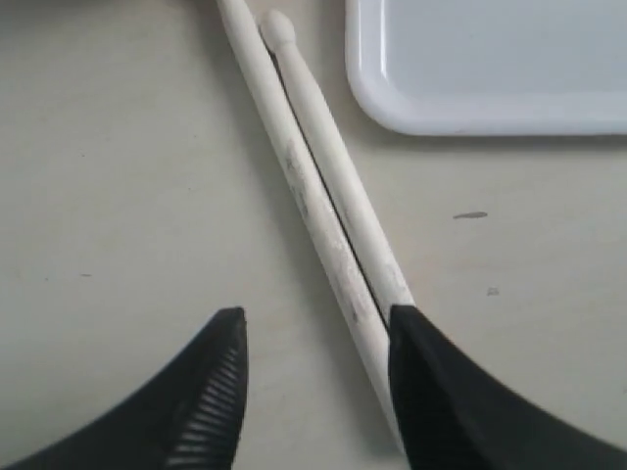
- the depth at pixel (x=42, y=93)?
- approx. 21.2 cm
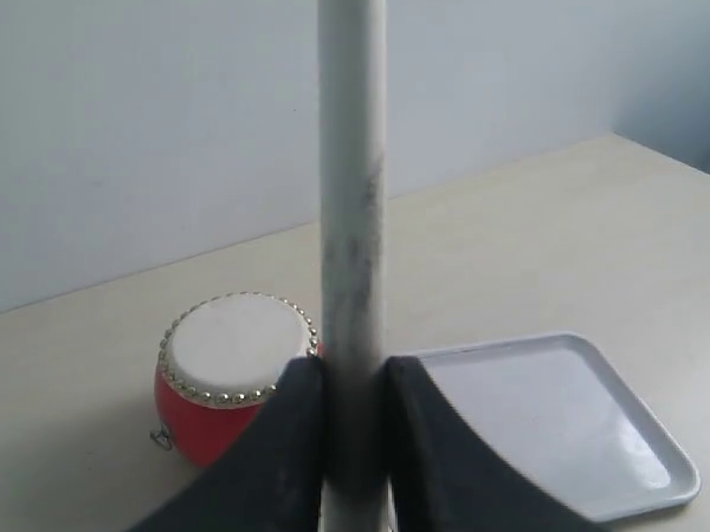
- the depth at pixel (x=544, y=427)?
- approx. 52.4 cm
